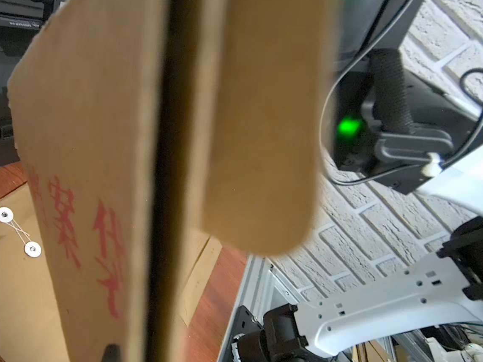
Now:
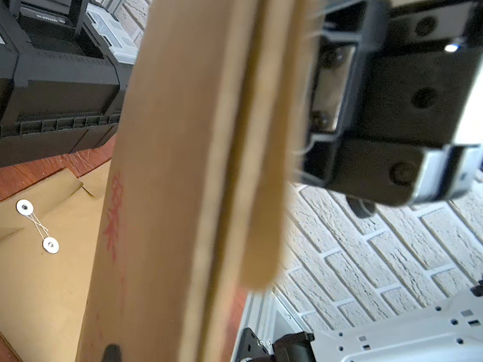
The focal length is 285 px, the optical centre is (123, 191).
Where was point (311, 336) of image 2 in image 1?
[295, 307]
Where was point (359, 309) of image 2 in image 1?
[356, 281]
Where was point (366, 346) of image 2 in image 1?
[341, 312]
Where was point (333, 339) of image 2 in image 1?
[313, 308]
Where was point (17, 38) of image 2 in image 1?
out of view
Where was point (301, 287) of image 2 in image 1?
[298, 263]
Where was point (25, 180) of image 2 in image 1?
[15, 179]
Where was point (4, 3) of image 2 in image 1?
out of view
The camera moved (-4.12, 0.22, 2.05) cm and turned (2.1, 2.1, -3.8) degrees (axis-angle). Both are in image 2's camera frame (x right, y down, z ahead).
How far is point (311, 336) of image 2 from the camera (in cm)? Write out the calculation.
Same point in image 1: (295, 307)
Lens distortion: small, but non-square pixels can throw off triangulation
Estimated depth ~ 42.1 cm
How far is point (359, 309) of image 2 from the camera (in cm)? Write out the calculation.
Same point in image 1: (356, 281)
Lens distortion: small, but non-square pixels can throw off triangulation
Estimated depth ~ 66.6 cm
